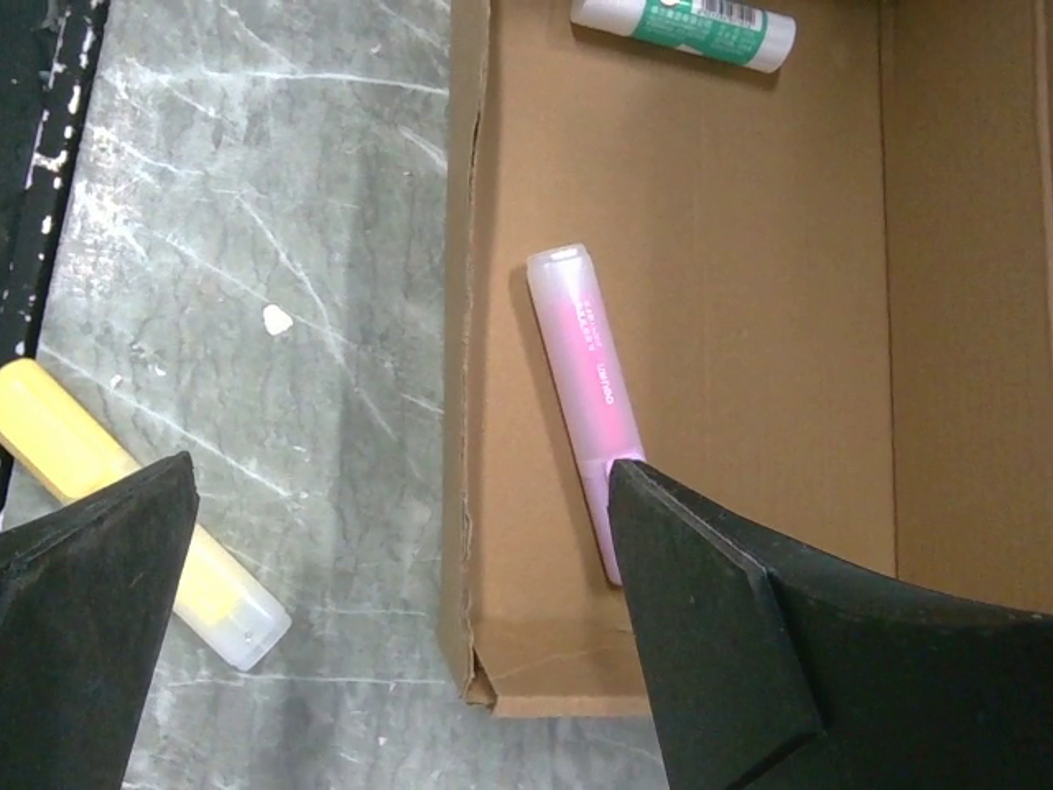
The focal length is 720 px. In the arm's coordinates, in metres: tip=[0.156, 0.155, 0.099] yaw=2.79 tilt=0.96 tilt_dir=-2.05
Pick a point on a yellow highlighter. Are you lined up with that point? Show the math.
Yellow highlighter: at (25, 410)
Going straight down, the gripper lands at: (363, 469)
Gap right in the picture ≈ -0.101 m
Gap up in the picture ≈ 0.018 m
Picture right, in the arm's axes = (cos(yaw), sin(yaw)) = (cos(2.79), sin(2.79)) = (-0.939, 0.344)
Picture up, in the arm's axes = (-sin(yaw), cos(yaw)) = (-0.344, -0.939)
Move = gap right * picture right + gap up * picture up = -0.101 * (-0.939, 0.344) + 0.018 * (-0.344, -0.939) = (0.089, -0.052) m
Target = tip + move = (0.156, 0.155) + (0.089, -0.052) = (0.245, 0.103) m
Distance to move = sqrt(0.089^2 + (-0.052)^2) = 0.103 m
Lined up (within 0.02 m)? 0.103 >= 0.02, so no
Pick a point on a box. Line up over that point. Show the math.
Box: at (834, 214)
Going straight down, the gripper lands at: (363, 469)
Gap right in the picture ≈ 0.184 m
Gap up in the picture ≈ 0.099 m
Picture right, in the arm's axes = (cos(yaw), sin(yaw)) = (cos(2.79), sin(2.79)) = (-0.939, 0.344)
Picture up, in the arm's axes = (-sin(yaw), cos(yaw)) = (-0.344, -0.939)
Move = gap right * picture right + gap up * picture up = 0.184 * (-0.939, 0.344) + 0.099 * (-0.344, -0.939) = (-0.207, -0.030) m
Target = tip + move = (0.156, 0.155) + (-0.207, -0.030) = (-0.051, 0.125) m
Distance to move = sqrt((-0.207)^2 + (-0.030)^2) = 0.209 m
Lined up to begin with (within 0.02 m)? 0.209 >= 0.02, so no
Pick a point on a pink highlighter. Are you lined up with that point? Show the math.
Pink highlighter: at (563, 287)
Going straight down, the gripper lands at: (363, 469)
Gap right in the picture ≈ 0.066 m
Gap up in the picture ≈ 0.061 m
Picture right, in the arm's axes = (cos(yaw), sin(yaw)) = (cos(2.79), sin(2.79)) = (-0.939, 0.344)
Picture up, in the arm's axes = (-sin(yaw), cos(yaw)) = (-0.344, -0.939)
Move = gap right * picture right + gap up * picture up = 0.066 * (-0.939, 0.344) + 0.061 * (-0.344, -0.939) = (-0.083, -0.035) m
Target = tip + move = (0.156, 0.155) + (-0.083, -0.035) = (0.073, 0.120) m
Distance to move = sqrt((-0.083)^2 + (-0.035)^2) = 0.090 m
Lined up (within 0.02 m)? 0.090 >= 0.02, so no
